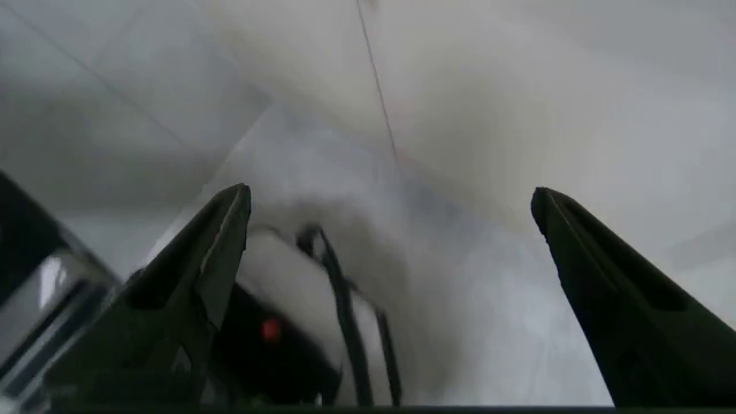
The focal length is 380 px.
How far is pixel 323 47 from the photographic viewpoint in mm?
494

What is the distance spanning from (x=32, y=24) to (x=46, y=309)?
0.426m

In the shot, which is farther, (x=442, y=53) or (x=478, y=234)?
(x=478, y=234)

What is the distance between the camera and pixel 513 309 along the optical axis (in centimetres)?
75.1

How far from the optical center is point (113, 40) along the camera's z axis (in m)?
0.638

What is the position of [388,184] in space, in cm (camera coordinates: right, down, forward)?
(5.0, -4.9, 88.9)

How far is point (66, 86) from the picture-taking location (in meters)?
0.621

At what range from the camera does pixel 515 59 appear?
0.955ft

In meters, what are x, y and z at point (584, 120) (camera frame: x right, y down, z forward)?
(0.176, -0.069, 0.302)

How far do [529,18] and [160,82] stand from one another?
2.384ft

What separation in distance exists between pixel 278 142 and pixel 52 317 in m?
0.664

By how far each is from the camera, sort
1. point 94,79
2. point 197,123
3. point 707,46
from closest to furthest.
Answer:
point 707,46 < point 94,79 < point 197,123

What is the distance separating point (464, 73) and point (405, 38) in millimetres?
65

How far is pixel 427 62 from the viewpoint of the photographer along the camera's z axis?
0.367m

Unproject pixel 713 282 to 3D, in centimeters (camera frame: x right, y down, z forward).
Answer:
(36.1, 8.0, 39.0)

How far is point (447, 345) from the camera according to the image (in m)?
0.753

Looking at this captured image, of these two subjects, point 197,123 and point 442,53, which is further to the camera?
point 197,123

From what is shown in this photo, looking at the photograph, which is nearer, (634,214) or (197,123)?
(634,214)

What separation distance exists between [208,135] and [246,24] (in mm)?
388

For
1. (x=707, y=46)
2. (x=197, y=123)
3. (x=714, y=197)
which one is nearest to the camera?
(x=707, y=46)

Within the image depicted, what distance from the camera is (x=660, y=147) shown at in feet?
0.914

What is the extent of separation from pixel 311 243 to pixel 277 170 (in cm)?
34.9

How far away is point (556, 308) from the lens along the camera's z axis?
29.04 inches
